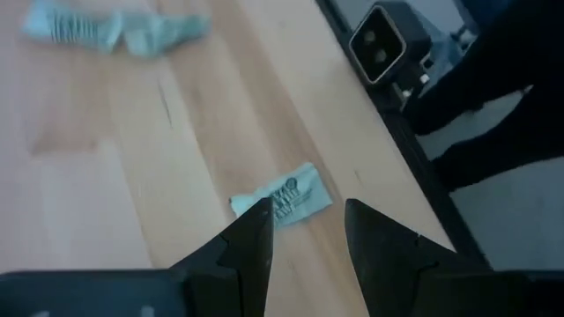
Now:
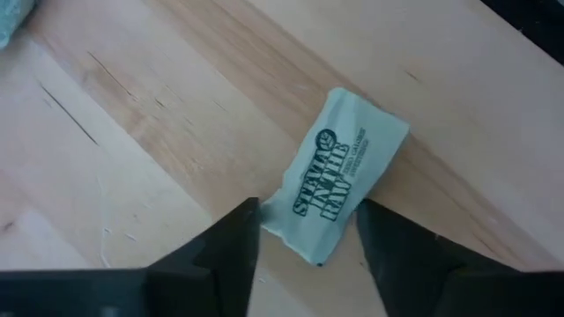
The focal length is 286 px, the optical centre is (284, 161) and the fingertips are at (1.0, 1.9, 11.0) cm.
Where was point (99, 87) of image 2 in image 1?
[190, 100]
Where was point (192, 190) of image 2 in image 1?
[214, 176]
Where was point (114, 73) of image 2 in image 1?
[203, 97]
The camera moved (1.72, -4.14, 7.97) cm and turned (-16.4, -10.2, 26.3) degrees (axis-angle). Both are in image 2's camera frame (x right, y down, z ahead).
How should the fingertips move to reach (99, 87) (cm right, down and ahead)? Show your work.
In image 1: (190, 100)
Lens distortion: small
With the camera's turn undone = (190, 100) rotated by (16.4, 10.2, -26.3) degrees = (201, 55)
Shift in x = 201 − 99 = 102 px
Pixels from centre = 201 − 284 = -83 px
Depth = (focal length × move right − pixels from centre × move ahead) ÷ shift = (286 × 1.72 − (-83) × 7.97) ÷ 102 = (491.92 − (-661.51)) ÷ 102 = 1153.43 ÷ 102 = 11.3 cm
Right of the camera = (x − centre x) × depth ÷ focal length = (99 − 284) × 11.3 ÷ 286 = -7.3 cm
Down from the camera = (y − centre y) × depth ÷ focal length = (87 − 161) × 11.3 ÷ 286 = -2.9 cm
From the fingertips = (right, down, depth) − fingertips = (-7.3, -2.9, 11.3) − (1.0, 1.9, 11.0) = (-8.3, -4.8, 0.3) cm
If I closed now, would that point be between the fingertips? no
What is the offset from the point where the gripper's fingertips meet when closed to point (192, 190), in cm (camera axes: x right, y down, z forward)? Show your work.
In image 1: (214, 176)
Lens distortion: small
With the camera's turn undone = (214, 176) rotated by (16.4, 10.2, -26.3) degrees = (259, 114)
Shift in y = 114 − 190 = -76 px
Pixels from centre = 114 − 161 = -47 px
Depth = (focal length × move down − pixels from centre × move ahead) ÷ shift = (286 × (-4.14) − (-47) × 7.97) ÷ (-76) = (-1184.04 − (-374.59)) ÷ (-76) = -809.45 ÷ (-76) = 10.7 cm
Right of the camera = (x − centre x) × depth ÷ focal length = (192 − 284) × 10.7 ÷ 286 = -3.4 cm
Down from the camera = (y − centre y) × depth ÷ focal length = (190 − 161) × 10.7 ÷ 286 = 1.1 cm
From the fingertips = (right, down, depth) − fingertips = (-3.4, 1.1, 10.7) − (1.0, 1.9, 11.0) = (-4.4, -0.8, -0.3) cm
If I closed now, would that point be between the fingertips? maybe
